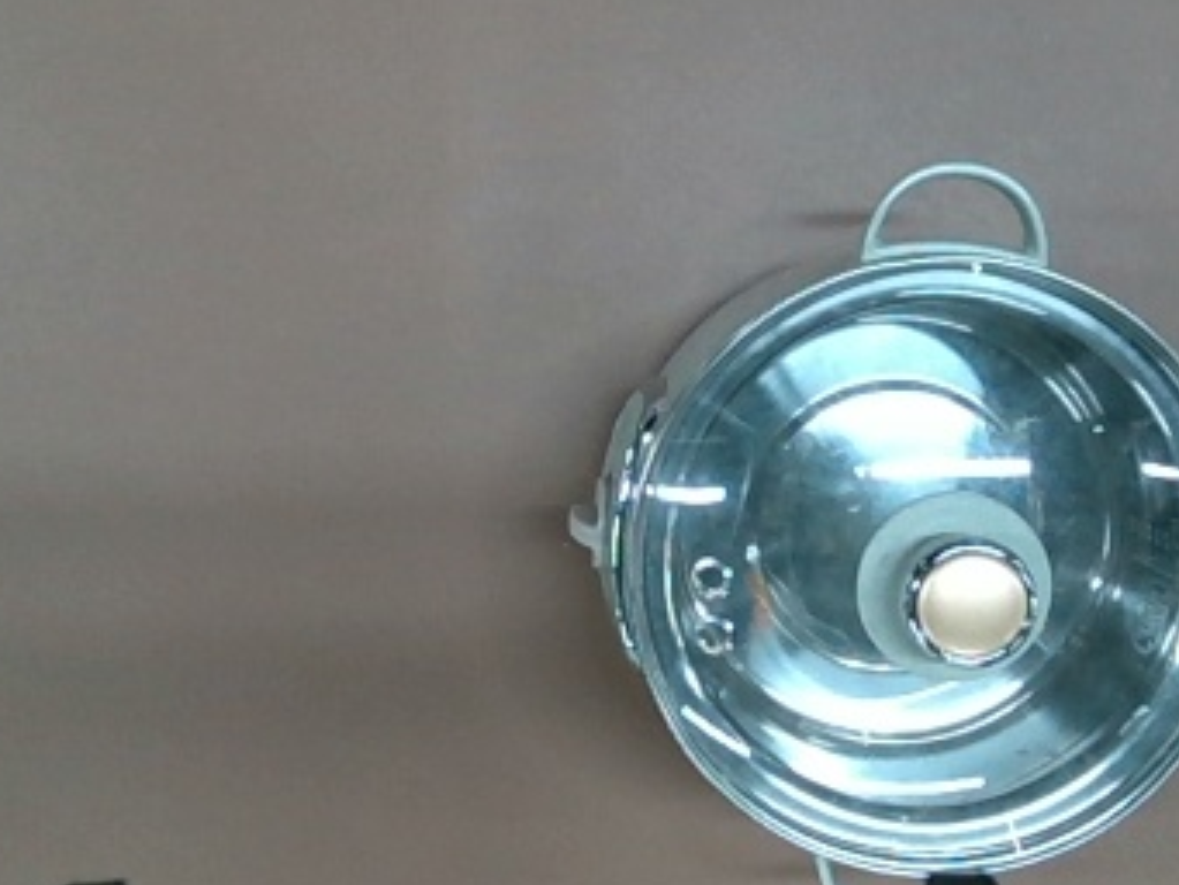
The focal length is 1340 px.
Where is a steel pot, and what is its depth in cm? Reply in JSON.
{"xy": [914, 530], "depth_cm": 47.9}
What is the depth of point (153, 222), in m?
0.634
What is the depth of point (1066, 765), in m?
0.553
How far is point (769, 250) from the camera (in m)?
0.629
